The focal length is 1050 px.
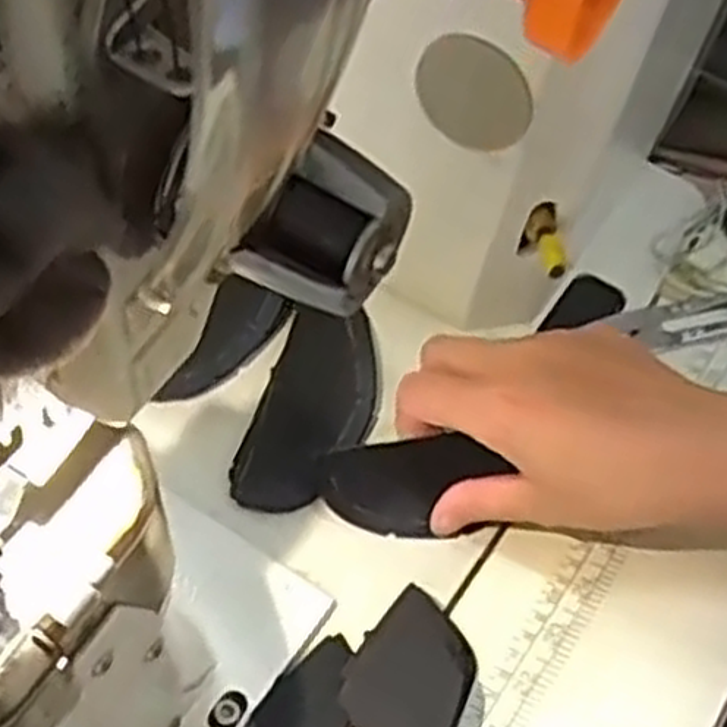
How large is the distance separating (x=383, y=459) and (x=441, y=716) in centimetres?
11.7

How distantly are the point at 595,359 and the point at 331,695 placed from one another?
16.7cm

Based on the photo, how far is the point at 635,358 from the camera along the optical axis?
42.1 cm

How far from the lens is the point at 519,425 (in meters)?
0.406

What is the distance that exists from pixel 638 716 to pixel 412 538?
116 millimetres

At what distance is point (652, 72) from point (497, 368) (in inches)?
10.54

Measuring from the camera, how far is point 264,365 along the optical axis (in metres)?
0.486

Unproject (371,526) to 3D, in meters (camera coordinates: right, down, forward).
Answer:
(0.003, 0.072, 0.451)

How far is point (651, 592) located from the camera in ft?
1.427

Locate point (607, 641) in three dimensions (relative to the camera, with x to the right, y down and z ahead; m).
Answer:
(0.098, 0.112, 0.418)

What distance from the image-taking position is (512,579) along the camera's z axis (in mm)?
442

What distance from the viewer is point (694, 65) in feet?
1.955

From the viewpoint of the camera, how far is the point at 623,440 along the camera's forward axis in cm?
39.2

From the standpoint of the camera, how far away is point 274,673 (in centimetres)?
40.5

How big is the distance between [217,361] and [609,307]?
7.81 inches

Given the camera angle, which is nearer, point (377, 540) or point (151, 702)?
point (151, 702)

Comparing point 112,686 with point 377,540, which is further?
point 377,540

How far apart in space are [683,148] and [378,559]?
11.21 inches

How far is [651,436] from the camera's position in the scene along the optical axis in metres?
0.389

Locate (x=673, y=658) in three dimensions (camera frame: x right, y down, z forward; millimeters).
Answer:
(122, 118, 414)
